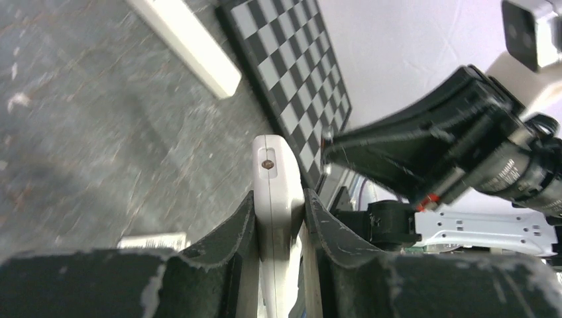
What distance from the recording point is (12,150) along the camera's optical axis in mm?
170

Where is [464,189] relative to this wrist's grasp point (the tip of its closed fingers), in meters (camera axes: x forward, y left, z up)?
(0.055, -0.131, -0.002)

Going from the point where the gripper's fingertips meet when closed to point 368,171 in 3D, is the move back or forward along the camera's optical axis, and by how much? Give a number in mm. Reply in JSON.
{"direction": "forward", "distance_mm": 85}

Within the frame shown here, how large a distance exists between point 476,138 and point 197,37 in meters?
0.256

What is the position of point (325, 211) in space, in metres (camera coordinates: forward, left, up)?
(0.110, -0.015, -0.020)

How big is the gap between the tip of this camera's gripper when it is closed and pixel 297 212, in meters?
0.035

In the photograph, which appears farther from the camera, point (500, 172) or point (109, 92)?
point (109, 92)

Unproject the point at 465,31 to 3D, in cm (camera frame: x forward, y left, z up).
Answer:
(57.0, -36.2, 25.8)

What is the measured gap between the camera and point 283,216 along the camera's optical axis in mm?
110

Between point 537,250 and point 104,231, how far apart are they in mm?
546

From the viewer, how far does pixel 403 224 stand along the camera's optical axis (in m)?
0.463

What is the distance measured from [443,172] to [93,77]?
0.884 feet

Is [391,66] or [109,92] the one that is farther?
[391,66]

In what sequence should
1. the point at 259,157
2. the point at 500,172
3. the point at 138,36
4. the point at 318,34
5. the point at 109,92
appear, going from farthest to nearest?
the point at 318,34 > the point at 138,36 > the point at 109,92 > the point at 500,172 > the point at 259,157

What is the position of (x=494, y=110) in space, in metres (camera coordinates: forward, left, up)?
(0.177, -0.131, 0.031)

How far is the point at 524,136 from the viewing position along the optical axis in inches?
6.83

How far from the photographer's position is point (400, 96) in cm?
68.4

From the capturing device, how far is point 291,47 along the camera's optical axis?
450 mm

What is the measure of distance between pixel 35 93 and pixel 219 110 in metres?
0.168

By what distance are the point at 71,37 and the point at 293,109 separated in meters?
0.286

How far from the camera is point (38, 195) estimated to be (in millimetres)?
178

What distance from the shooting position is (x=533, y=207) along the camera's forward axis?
0.751 feet

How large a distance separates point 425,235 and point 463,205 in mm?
80

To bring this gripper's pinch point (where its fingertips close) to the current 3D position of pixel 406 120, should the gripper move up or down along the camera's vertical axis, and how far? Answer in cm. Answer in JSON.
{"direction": "up", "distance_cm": 4.8}

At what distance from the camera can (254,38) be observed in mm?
366

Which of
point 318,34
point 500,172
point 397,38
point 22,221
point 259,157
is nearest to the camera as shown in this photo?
point 259,157

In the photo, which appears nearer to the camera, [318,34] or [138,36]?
[138,36]
